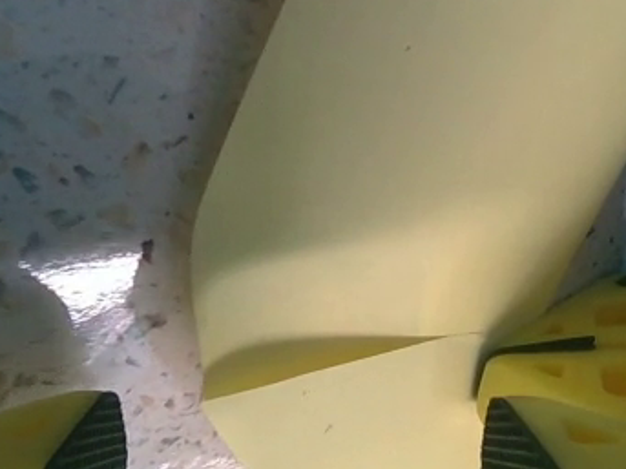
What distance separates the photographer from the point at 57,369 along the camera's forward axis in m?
0.10

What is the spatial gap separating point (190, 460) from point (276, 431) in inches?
0.58

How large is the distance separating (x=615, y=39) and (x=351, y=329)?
0.239 ft

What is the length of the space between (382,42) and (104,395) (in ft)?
0.20

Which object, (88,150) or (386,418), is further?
(386,418)

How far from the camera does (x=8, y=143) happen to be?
0.271ft

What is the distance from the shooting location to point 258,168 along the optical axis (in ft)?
0.34

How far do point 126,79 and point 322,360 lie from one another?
0.197 feet

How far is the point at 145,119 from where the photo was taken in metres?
0.09

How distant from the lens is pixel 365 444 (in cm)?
13.9

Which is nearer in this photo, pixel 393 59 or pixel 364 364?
pixel 393 59

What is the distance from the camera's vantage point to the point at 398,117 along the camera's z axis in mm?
112

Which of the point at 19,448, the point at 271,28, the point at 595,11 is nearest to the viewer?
the point at 19,448

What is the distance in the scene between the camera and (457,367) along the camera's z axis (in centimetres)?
14.8

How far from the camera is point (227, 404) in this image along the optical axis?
11.4 centimetres

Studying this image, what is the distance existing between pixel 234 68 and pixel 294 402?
5.8cm

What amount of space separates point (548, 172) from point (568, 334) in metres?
0.04

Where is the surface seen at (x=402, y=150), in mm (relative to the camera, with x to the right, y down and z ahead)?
(14, -14, 115)

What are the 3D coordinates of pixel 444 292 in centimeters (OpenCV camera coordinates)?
(2.5, 1.1, 13.6)

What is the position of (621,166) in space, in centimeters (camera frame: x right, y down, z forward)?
(6.7, -1.5, 15.5)

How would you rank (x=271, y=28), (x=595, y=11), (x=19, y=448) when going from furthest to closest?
(x=595, y=11), (x=271, y=28), (x=19, y=448)

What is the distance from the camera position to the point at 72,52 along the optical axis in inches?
3.24

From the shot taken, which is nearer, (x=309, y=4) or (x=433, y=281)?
(x=309, y=4)
